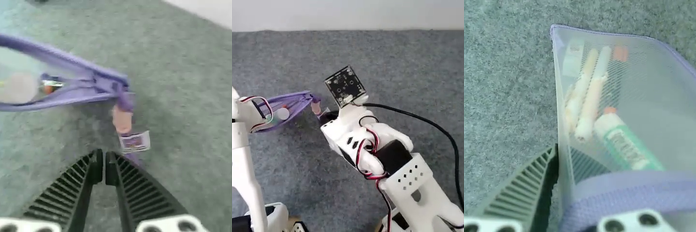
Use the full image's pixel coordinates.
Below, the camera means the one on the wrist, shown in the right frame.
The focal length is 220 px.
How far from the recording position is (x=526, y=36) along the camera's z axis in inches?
9.17

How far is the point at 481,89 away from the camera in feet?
0.764

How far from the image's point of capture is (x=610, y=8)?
0.244m

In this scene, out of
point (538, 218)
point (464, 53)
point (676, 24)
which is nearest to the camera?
point (538, 218)

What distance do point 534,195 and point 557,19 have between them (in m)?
0.200

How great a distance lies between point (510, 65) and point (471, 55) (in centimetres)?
4.0

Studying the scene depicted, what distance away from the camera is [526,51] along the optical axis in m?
0.235

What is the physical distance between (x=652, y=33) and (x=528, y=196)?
0.235 metres

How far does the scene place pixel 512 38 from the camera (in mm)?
231

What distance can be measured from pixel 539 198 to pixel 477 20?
0.207m

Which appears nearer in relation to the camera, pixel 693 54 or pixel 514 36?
pixel 514 36

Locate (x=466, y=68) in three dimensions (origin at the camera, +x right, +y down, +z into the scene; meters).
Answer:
(-0.118, -0.050, 0.228)

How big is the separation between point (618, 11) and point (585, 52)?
0.072 meters

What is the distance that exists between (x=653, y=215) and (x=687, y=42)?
0.251 m

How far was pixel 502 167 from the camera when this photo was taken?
247 millimetres

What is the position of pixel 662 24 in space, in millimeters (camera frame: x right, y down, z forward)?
(96, -106, 257)

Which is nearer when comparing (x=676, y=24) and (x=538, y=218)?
(x=538, y=218)

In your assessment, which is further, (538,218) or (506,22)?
(506,22)

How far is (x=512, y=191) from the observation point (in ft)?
0.295

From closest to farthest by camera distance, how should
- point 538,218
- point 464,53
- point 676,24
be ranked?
1. point 538,218
2. point 464,53
3. point 676,24

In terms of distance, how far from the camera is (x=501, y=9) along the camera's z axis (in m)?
0.225

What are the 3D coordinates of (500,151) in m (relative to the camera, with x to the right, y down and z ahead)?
(-0.089, 0.040, 0.245)

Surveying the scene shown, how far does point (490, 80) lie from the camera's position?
233mm
